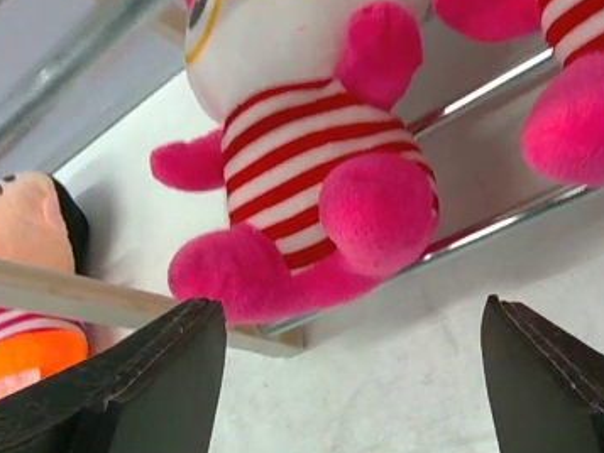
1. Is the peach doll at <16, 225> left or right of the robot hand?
left
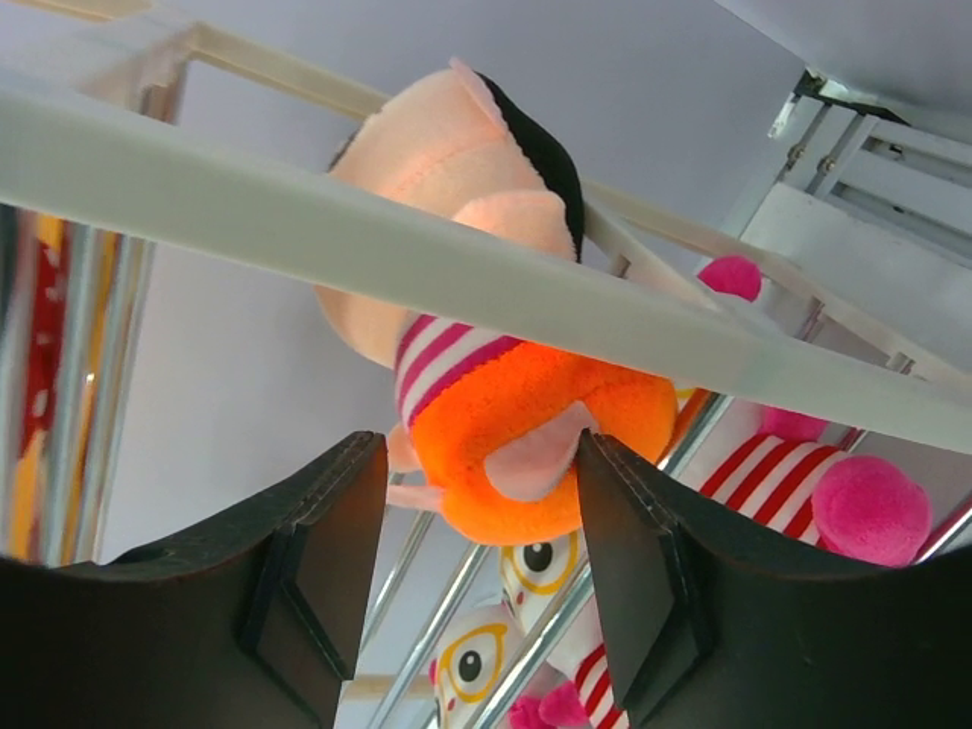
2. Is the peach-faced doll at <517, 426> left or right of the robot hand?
right
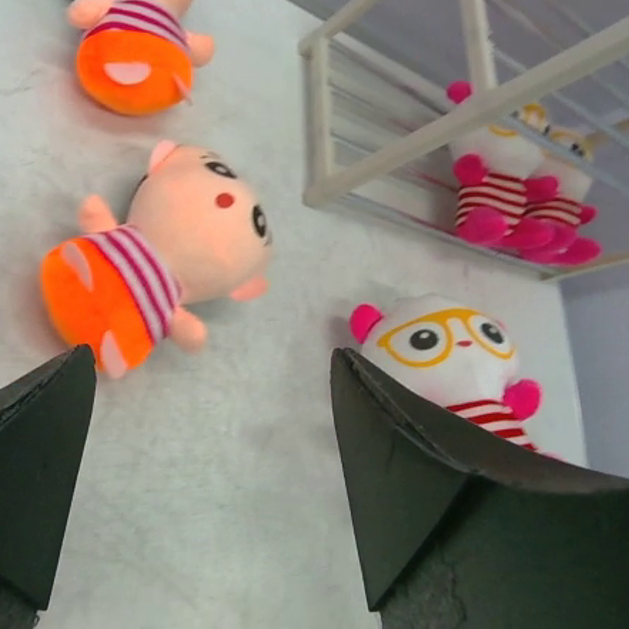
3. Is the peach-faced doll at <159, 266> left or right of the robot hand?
left
